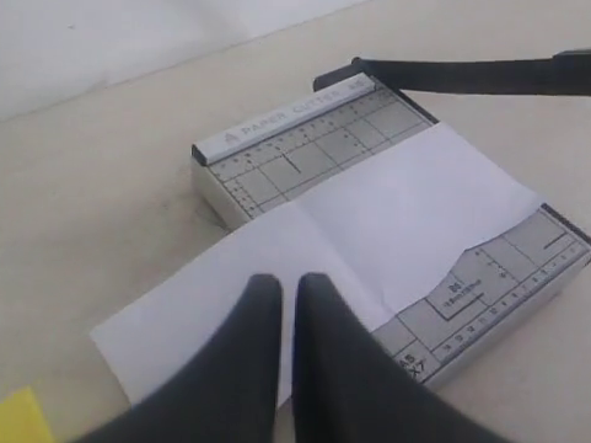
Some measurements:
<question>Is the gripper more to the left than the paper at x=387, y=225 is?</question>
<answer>yep</answer>
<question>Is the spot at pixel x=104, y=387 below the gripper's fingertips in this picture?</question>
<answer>yep</answer>
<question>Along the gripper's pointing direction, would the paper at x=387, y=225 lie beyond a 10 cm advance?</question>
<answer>yep</answer>
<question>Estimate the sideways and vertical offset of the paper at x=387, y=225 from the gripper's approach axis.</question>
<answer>right 6.9 cm, down 9.6 cm</answer>
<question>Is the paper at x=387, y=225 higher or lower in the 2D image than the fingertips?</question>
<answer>higher</answer>
